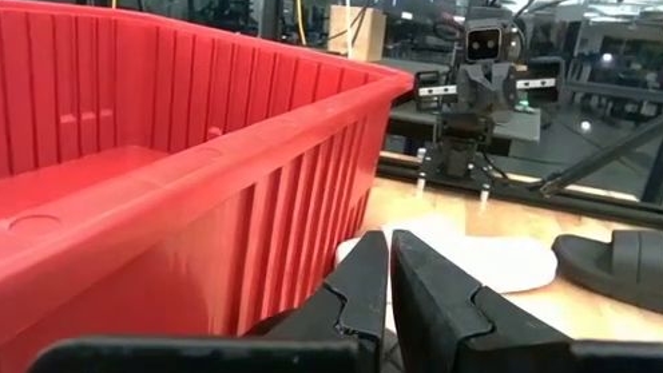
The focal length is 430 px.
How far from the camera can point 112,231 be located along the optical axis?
104mm

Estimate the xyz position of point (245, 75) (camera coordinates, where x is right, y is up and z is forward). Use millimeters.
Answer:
(-122, 158, 612)

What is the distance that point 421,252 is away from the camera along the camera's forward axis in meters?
0.090

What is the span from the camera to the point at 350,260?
3.41 inches

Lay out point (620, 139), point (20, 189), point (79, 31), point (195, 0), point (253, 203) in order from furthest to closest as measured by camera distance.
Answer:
point (195, 0) > point (620, 139) > point (79, 31) > point (20, 189) > point (253, 203)

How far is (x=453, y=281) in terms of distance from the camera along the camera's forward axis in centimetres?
7.6

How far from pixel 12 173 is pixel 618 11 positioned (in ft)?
10.403

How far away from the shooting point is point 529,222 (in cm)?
66.0

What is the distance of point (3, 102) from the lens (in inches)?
19.49

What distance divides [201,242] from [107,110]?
22.52 inches

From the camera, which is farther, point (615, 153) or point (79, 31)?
point (615, 153)

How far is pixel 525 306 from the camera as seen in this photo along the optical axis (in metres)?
0.445

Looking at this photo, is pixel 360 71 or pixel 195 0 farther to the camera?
pixel 195 0

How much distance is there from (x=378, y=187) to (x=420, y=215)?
11.5cm

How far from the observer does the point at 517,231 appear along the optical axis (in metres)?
0.622

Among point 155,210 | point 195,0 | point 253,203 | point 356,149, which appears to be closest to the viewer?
point 155,210

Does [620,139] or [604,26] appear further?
[604,26]

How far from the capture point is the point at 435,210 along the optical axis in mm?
668

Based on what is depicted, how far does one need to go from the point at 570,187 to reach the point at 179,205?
819 mm

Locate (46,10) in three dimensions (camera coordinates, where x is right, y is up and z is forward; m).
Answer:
(-0.341, 0.211, 0.514)

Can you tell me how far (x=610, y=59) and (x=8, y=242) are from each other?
331.9 cm

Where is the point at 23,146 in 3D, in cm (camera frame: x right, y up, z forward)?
(-37.8, 4.9, 53.2)

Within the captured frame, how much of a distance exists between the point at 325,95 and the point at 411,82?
5.32 inches
